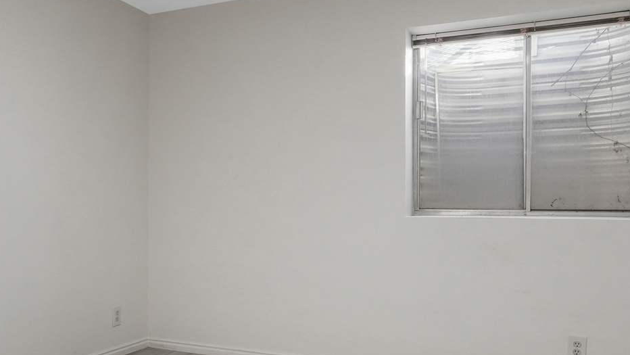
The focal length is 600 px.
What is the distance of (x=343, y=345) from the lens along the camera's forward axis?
3859 mm

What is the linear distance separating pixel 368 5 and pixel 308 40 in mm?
424

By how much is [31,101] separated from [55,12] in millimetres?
596

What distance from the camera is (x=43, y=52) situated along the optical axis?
11.1 feet

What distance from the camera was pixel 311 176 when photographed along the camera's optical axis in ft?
13.1

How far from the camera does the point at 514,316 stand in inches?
140

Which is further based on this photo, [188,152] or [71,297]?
[188,152]

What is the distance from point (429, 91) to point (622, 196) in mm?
1207

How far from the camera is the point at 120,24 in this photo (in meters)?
4.14

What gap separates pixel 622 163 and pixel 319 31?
6.21 feet

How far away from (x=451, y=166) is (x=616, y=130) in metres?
0.87

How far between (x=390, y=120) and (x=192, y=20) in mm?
1625

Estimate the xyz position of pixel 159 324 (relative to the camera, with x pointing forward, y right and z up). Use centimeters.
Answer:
(431, -116, -110)

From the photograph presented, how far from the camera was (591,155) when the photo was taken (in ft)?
12.1

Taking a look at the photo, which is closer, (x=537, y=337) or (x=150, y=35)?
(x=537, y=337)

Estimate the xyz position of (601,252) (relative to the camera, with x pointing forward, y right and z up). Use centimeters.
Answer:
(345, 146, -40)

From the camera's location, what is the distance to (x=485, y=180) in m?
3.88

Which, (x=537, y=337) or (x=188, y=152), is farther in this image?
(x=188, y=152)

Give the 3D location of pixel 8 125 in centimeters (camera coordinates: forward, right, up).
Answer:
(311, -169, 29)

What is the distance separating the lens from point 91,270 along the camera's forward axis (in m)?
3.73

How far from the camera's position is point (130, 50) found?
424 cm
